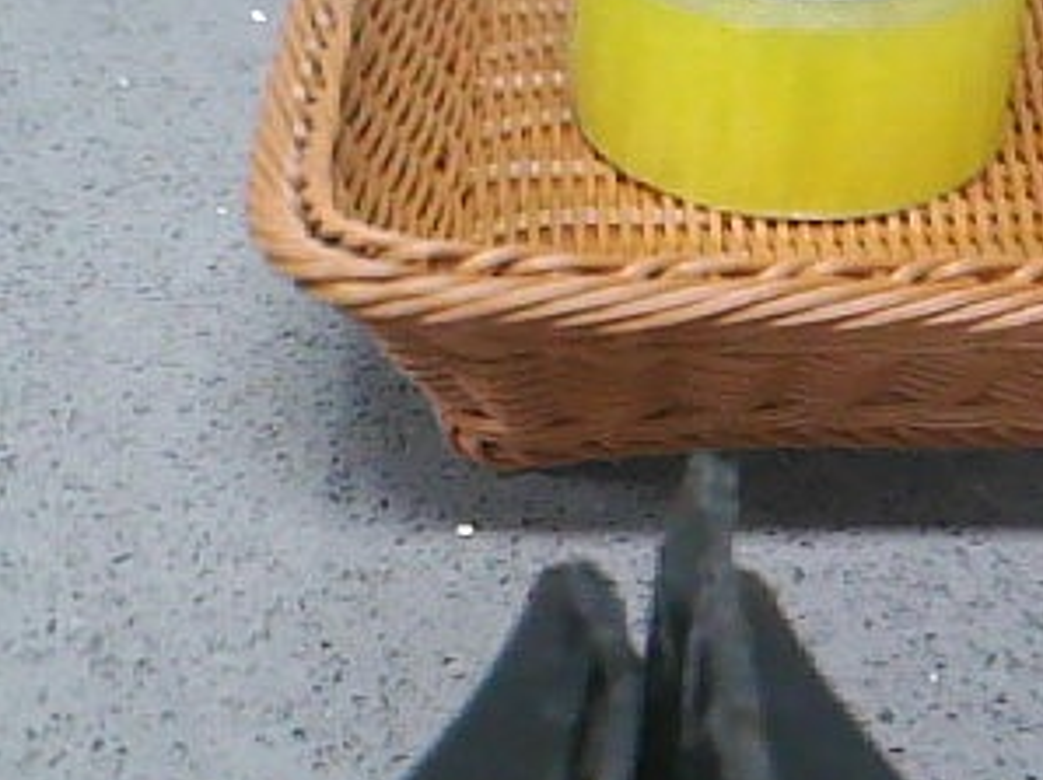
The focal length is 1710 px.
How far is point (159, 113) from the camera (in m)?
0.46
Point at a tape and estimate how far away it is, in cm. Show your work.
Location: (792, 1)
Endpoints: (576, 3), (1015, 47)
Apparent size = √((1015 − 576)² + (47 − 3)²) = 441 px
Physical size ≈ 10.2 cm
Depth = focal length × physical size ÷ apparent size = 1710 × 10.2 ÷ 441 = 39.6 cm
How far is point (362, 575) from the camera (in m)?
0.32
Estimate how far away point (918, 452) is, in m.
0.36
